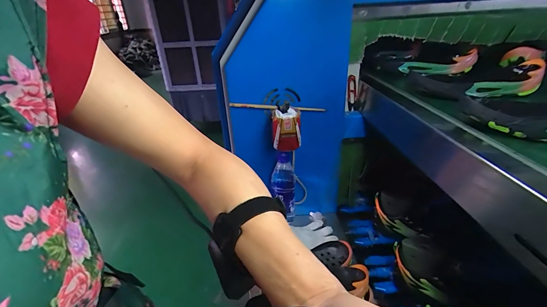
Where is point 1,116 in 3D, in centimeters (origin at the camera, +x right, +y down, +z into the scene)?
(-15.1, -2.1, 15.4)

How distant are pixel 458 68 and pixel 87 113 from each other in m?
0.762

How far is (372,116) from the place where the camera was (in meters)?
0.644

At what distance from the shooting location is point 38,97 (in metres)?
0.177

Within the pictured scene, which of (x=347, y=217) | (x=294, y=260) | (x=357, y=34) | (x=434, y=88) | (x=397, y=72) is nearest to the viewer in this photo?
(x=294, y=260)

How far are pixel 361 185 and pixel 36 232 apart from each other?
87.8cm

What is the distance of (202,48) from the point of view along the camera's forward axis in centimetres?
269.7

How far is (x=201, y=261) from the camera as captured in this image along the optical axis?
0.604 meters

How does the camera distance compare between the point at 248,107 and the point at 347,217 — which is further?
the point at 347,217

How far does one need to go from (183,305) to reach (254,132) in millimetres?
407

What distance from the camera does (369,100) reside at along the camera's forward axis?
0.658 metres

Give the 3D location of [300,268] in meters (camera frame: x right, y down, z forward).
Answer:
(0.023, 0.098, 0.237)

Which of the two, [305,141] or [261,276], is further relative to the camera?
[305,141]

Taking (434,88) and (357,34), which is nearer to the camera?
(434,88)

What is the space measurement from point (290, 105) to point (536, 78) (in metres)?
0.475

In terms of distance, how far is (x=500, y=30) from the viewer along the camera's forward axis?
2.122 feet

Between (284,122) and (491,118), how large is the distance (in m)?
0.355

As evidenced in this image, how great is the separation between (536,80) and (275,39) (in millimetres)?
567

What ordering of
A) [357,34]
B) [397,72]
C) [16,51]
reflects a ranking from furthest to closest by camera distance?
[397,72] → [357,34] → [16,51]

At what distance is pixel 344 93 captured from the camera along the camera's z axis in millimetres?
699

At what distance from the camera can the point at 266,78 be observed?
0.852 m

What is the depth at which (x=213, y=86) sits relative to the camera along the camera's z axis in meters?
2.828

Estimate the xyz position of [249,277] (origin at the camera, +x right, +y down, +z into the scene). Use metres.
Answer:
(-0.025, 0.133, 0.296)
